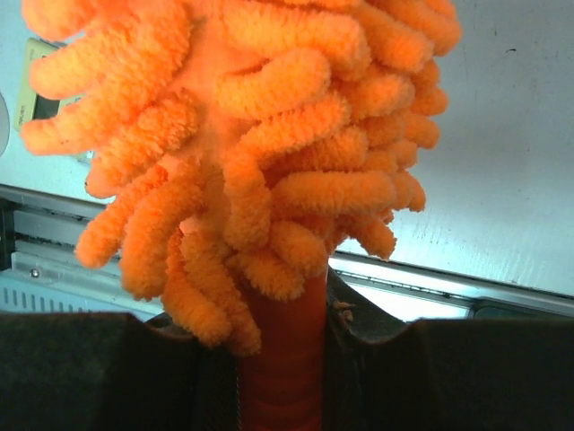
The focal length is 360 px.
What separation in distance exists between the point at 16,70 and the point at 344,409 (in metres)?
0.373

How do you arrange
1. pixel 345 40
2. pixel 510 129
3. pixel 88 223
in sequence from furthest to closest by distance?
pixel 88 223 → pixel 510 129 → pixel 345 40

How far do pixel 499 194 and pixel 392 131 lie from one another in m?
0.203

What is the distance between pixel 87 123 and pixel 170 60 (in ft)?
0.062

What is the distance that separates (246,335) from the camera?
7.1cm

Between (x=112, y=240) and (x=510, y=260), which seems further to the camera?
(x=510, y=260)

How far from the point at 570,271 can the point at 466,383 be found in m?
0.275

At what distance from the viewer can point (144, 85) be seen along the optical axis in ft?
0.209

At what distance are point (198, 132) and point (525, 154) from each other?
0.240 meters

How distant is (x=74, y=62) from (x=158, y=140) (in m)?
0.020

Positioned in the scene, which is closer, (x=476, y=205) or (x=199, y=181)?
(x=199, y=181)

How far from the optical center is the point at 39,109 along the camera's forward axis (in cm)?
29.1

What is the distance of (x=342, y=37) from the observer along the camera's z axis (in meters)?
0.060

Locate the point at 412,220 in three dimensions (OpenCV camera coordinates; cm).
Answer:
(9.1, 0.1, 25.6)

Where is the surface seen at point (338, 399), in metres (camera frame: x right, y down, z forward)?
(0.011, 0.036, 0.071)

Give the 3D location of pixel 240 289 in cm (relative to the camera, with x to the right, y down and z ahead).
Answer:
(-1.0, 1.5, 7.6)

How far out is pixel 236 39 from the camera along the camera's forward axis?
0.209 ft

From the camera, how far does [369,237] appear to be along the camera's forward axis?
86 mm

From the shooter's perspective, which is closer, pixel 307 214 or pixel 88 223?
pixel 307 214

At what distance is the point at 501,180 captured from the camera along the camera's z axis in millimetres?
238

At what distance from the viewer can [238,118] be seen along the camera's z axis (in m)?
0.069

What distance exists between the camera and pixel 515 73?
223mm

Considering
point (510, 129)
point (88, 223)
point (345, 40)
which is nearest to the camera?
point (345, 40)
